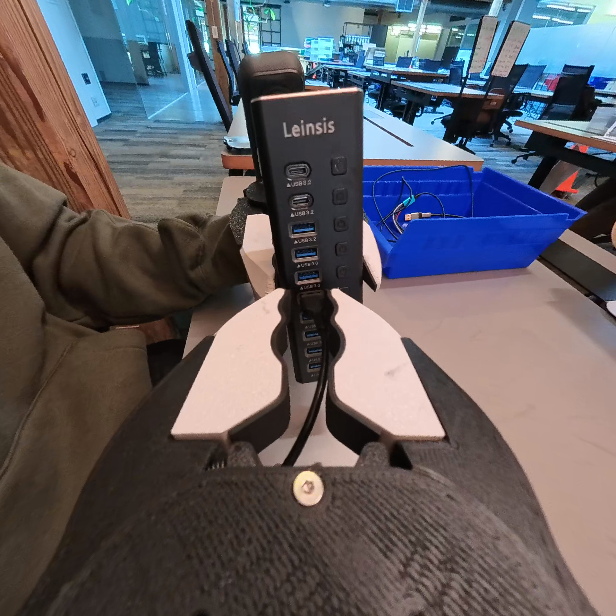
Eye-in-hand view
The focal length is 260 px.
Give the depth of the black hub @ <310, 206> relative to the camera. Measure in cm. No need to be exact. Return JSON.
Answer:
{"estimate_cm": 13}
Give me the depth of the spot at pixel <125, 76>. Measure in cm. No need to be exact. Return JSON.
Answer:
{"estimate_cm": 418}
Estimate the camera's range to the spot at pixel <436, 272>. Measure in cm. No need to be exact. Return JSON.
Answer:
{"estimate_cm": 41}
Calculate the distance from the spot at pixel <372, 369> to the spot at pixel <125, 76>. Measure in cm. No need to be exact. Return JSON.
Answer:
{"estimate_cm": 630}
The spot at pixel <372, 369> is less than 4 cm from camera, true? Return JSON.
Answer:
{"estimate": false}
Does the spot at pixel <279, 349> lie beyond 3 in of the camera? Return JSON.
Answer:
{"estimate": true}
